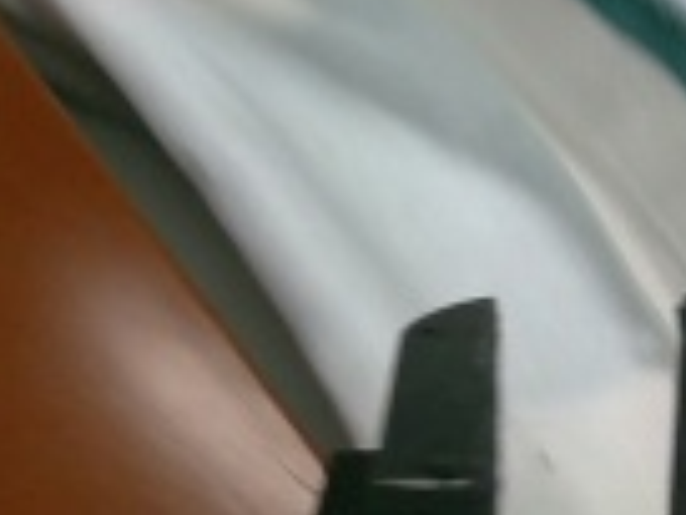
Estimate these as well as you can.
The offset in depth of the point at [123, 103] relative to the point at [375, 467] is 12.5 centimeters.
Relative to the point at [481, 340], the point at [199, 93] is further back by 8.8 centimeters.
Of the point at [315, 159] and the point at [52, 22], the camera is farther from the point at [52, 22].
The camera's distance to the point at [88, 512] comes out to 14.3 centimeters.
